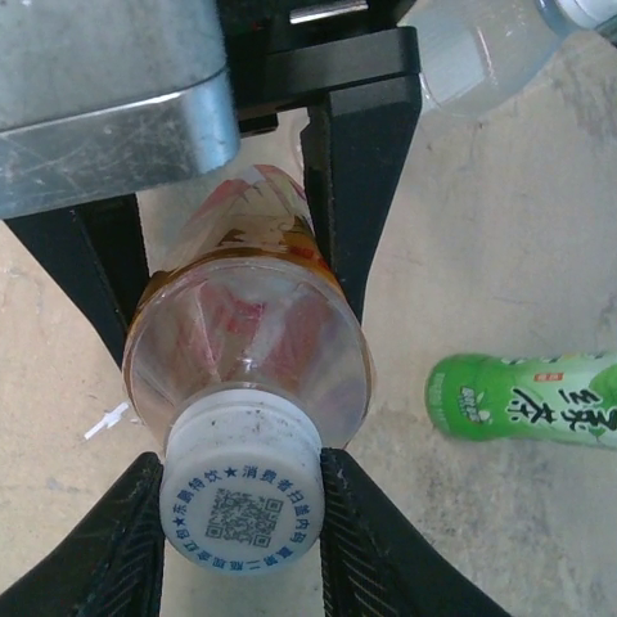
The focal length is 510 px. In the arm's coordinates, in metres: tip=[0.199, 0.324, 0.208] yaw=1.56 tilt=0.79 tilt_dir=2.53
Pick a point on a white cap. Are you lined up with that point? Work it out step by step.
White cap: at (242, 505)
Where the gripper would land if lowered straight down: (243, 477)
Offset right in the picture ≈ -0.004 m
Offset up in the picture ≈ -0.003 m
Picture right, in the arm's axes = (cos(yaw), sin(yaw)) = (cos(1.56), sin(1.56)) = (0.011, 1.000)
Picture up, in the arm's axes = (-sin(yaw), cos(yaw)) = (-1.000, 0.011)
Move = offset right · picture right + offset up · picture up = -0.004 · (0.011, 1.000) + (-0.003) · (-1.000, 0.011) = (0.003, -0.004) m
Target = tip + move = (0.199, 0.324) + (0.003, -0.004) = (0.202, 0.320) m
Distance to move = √(0.003² + (-0.004)²) = 0.005 m
Lined up (within 0.02 m)? 0.005 < 0.02, so yes
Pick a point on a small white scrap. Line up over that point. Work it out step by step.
Small white scrap: at (104, 422)
Where the gripper would land if lowered straight down: (243, 477)
Offset right in the picture ≈ 0.024 m, after correcting for the viewing angle (in raw pixels, the point is left of the landing spot)
Offset up in the picture ≈ -0.006 m, after correcting for the viewing angle (in raw pixels, the point is above the landing spot)
Picture right, in the arm's axes = (cos(yaw), sin(yaw)) = (cos(1.56), sin(1.56)) = (0.011, 1.000)
Picture up, in the arm's axes = (-sin(yaw), cos(yaw)) = (-1.000, 0.011)
Move = offset right · picture right + offset up · picture up = 0.024 · (0.011, 1.000) + (-0.006) · (-1.000, 0.011) = (0.006, 0.024) m
Target = tip + move = (0.199, 0.324) + (0.006, 0.024) = (0.205, 0.348) m
Distance to move = √(0.006² + 0.024²) = 0.025 m
Lined up before the move (within 0.02 m)? 0.025 ≥ 0.02, so no
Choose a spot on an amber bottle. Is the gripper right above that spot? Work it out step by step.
Amber bottle: at (248, 334)
Where the gripper would land if lowered straight down: (243, 477)
Offset right in the picture ≈ 0.008 m
Offset up in the picture ≈ 0.028 m
Picture right, in the arm's axes = (cos(yaw), sin(yaw)) = (cos(1.56), sin(1.56)) = (0.011, 1.000)
Picture up, in the arm's axes = (-sin(yaw), cos(yaw)) = (-1.000, 0.011)
Move = offset right · picture right + offset up · picture up = 0.008 · (0.011, 1.000) + 0.028 · (-1.000, 0.011) = (-0.028, 0.008) m
Target = tip + move = (0.199, 0.324) + (-0.028, 0.008) = (0.171, 0.332) m
Distance to move = √((-0.028)² + 0.008²) = 0.029 m
Lined up (within 0.02 m)? 0.029 ≥ 0.02, so no
